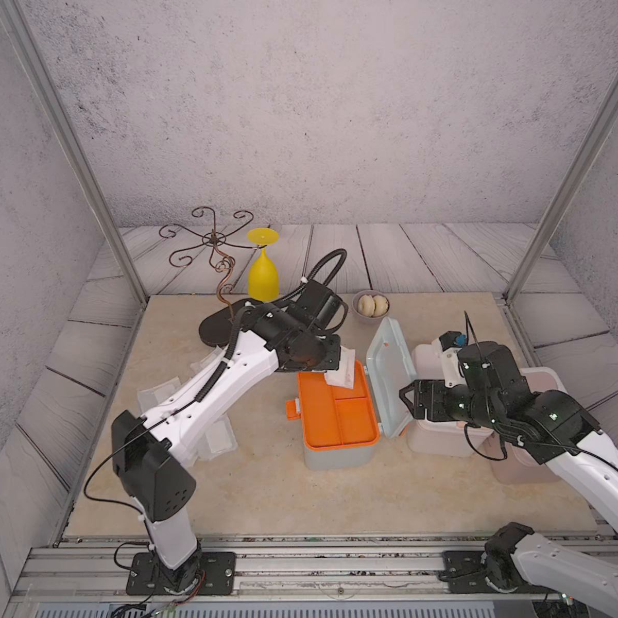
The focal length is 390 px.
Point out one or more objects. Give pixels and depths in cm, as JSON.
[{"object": "grey round object behind box", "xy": [369, 306], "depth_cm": 112.6}, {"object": "brown wire glass rack", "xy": [220, 324], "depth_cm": 115.0}, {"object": "aluminium base rail", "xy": [314, 569], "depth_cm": 75.5}]
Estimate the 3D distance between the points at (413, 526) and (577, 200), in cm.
87.3
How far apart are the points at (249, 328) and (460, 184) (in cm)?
75.0
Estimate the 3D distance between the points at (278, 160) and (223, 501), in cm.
79.8
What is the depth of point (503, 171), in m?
0.965
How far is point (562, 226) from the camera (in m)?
1.029
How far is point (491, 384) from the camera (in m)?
0.527
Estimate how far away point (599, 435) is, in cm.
46.0
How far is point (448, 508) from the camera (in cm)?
82.8
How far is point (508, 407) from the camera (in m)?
0.511
